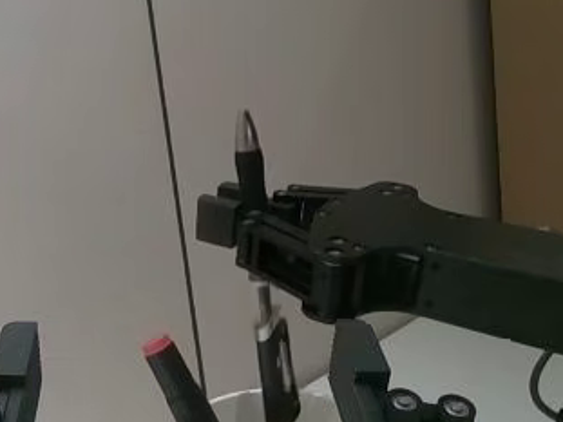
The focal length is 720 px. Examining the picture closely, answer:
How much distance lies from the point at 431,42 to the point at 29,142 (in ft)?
1.514

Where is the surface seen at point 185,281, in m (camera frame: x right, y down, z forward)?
(-0.070, 0.051, 0.510)

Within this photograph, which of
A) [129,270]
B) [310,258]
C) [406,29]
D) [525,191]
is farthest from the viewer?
[525,191]

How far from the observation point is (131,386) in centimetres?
47.9

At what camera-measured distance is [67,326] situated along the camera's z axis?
0.436m

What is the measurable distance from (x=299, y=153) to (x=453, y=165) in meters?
0.253

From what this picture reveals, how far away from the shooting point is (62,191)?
0.427 meters

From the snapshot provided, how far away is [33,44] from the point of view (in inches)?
15.90

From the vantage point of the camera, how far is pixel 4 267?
1.311 feet

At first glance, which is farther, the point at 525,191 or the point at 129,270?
the point at 525,191

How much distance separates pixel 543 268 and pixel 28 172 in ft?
0.944

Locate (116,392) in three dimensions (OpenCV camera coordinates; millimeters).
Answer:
(-111, 122, 471)

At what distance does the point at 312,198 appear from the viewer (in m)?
0.301

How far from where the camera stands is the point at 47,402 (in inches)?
16.92

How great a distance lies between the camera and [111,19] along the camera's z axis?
0.445 meters

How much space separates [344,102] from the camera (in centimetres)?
63.7

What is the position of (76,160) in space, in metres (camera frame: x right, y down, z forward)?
(-0.128, -0.032, 0.433)

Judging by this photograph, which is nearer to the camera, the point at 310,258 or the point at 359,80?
the point at 310,258

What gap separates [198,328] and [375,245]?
0.977ft

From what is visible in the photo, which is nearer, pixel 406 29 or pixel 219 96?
pixel 219 96

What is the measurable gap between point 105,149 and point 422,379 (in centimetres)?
33.3

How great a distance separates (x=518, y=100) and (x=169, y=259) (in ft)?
1.411

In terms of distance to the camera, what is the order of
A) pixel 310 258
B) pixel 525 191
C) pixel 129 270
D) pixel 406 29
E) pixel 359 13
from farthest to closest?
pixel 525 191 → pixel 406 29 → pixel 359 13 → pixel 129 270 → pixel 310 258
